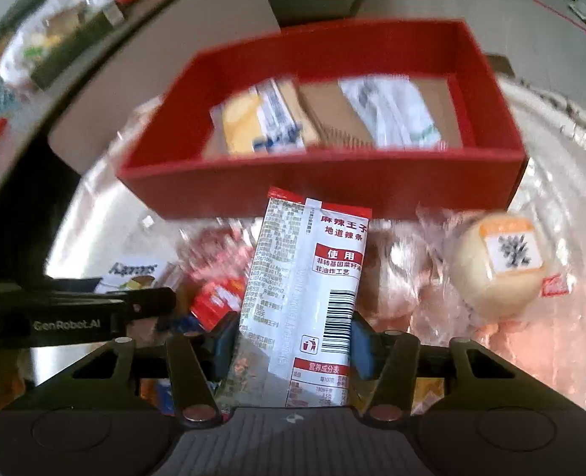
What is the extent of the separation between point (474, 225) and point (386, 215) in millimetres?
64

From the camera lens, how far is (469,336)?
0.160 m

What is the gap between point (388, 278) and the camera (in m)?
0.193

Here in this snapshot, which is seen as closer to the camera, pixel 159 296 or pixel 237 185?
pixel 159 296

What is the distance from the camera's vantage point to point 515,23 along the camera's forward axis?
0.691 m

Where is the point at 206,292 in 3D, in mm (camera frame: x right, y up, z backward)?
(-58, -36, -203)

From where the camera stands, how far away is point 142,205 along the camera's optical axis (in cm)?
29.9

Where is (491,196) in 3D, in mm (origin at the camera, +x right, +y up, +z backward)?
(118, 26, -160)

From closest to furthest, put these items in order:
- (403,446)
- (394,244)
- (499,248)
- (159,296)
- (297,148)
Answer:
(403,446) < (499,248) < (159,296) < (394,244) < (297,148)

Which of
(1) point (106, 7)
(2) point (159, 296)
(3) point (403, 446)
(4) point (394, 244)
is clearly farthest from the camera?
(1) point (106, 7)

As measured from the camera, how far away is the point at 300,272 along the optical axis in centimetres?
13.5

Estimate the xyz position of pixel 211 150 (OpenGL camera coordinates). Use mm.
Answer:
(-81, 88, -301)

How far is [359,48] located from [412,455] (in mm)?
322

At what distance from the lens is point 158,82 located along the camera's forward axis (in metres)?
0.409

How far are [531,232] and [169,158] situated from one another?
0.287m

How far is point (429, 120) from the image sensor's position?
21.4 cm

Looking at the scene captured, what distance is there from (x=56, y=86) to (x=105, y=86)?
10.1 cm

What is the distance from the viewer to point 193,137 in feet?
0.985

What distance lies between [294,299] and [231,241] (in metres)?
0.124

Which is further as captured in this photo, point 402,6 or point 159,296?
point 402,6

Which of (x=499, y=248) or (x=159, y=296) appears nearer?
(x=499, y=248)

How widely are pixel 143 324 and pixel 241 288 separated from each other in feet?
0.200

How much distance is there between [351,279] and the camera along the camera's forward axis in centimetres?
13.2
